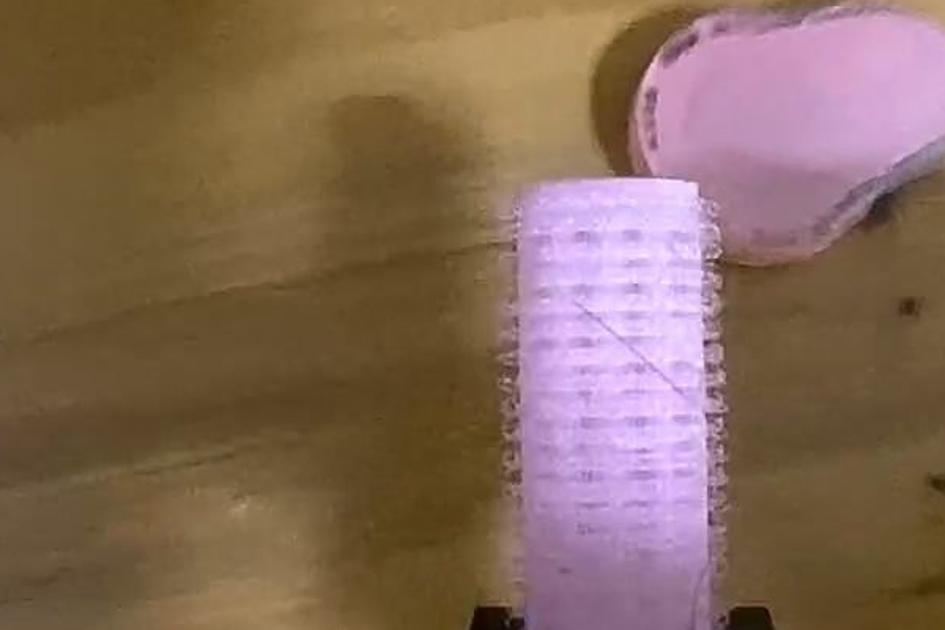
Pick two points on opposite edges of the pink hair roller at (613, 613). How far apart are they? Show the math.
Real span ≈ 2.3 cm
Edges: (522, 619), (717, 608)
Apparent span = √((717 − 522)² + (619 − 608)²) = 195 px
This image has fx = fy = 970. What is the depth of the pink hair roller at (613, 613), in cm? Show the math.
Depth = focal length × real span / apparent span = 970 × 2.3 / 195 = 11.4 cm
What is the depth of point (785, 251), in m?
0.189
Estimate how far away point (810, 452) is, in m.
0.193
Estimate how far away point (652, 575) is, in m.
0.113
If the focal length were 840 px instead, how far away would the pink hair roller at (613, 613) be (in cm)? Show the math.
Depth = focal length × real span / apparent span = 840 × 2.3 / 195 = 9.9 cm
